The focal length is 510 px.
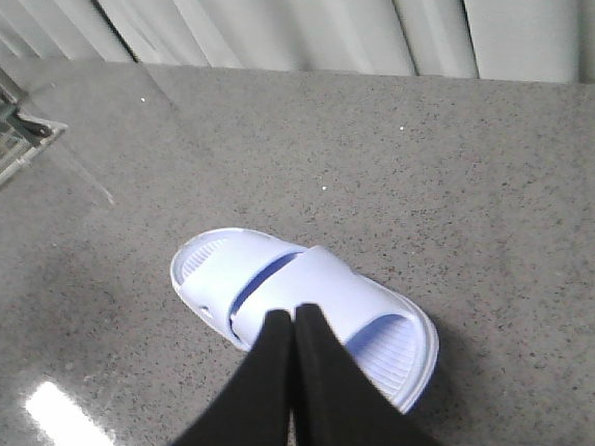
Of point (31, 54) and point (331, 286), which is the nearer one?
point (331, 286)

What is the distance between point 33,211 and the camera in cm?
73.3

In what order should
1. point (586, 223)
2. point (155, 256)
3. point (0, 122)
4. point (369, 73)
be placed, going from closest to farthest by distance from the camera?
point (586, 223) → point (155, 256) → point (369, 73) → point (0, 122)

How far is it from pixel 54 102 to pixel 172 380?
2.441ft

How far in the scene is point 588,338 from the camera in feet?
1.12

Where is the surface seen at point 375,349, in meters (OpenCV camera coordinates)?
(0.048, 0.077, 0.314)

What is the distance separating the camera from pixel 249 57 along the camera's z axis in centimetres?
74.6

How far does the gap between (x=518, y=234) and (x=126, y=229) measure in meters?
0.44

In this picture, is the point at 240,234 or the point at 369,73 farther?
the point at 369,73

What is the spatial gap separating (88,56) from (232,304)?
0.85m

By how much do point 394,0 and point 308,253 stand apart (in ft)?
1.06

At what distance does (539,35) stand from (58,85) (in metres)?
0.92

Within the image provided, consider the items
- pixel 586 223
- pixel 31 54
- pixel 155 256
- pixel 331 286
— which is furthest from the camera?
pixel 31 54

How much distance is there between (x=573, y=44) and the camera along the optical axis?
0.46 metres

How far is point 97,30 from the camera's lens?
933 millimetres

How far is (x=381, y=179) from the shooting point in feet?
1.67

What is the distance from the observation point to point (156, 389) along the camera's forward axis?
0.45 metres

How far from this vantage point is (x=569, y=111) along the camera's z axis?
475 millimetres

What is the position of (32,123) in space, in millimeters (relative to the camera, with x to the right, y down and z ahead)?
(-498, -187, 955)

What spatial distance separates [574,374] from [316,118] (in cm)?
40.0

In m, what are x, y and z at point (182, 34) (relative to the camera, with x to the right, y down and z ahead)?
(-0.182, -0.297, 0.796)

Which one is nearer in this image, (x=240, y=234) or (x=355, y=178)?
(x=240, y=234)

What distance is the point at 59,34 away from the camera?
103.9 cm
